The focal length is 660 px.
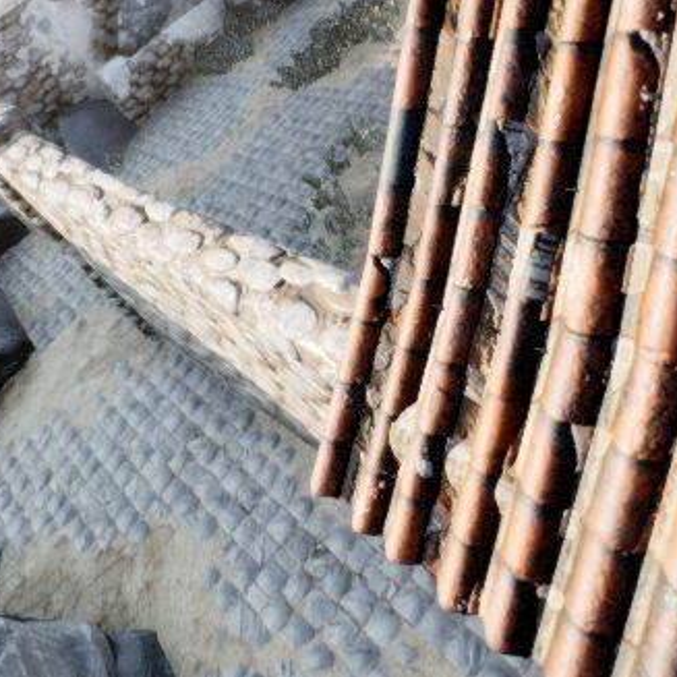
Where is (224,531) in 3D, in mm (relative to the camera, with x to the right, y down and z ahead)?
(-1066, 1706, 6182)

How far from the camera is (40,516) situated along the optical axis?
7.28 meters

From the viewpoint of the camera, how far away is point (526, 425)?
72.2 inches

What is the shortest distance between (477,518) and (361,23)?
420 inches

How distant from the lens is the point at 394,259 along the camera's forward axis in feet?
6.71

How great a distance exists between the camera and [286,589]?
5617mm

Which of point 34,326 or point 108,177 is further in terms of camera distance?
point 34,326

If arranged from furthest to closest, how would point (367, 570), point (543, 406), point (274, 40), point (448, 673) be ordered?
point (274, 40) → point (367, 570) → point (448, 673) → point (543, 406)

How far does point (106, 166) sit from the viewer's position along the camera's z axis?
11743mm

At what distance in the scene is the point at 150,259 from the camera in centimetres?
406

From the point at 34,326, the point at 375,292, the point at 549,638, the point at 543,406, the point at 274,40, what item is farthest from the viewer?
the point at 274,40

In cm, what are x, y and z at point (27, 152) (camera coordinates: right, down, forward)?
(-290, -175, 575)

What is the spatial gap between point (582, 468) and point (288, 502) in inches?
182

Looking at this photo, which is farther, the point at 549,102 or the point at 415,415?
the point at 415,415

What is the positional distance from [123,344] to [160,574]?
332cm

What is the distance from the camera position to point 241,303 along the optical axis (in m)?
3.17

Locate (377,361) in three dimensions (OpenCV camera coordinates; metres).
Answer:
(0.12, 0.06, 2.18)

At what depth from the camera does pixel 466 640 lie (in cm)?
488

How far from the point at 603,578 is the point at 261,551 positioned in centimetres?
462

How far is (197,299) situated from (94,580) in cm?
391

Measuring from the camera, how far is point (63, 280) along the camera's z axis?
1021 cm

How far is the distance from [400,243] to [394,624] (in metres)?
3.88

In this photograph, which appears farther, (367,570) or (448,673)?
(367,570)
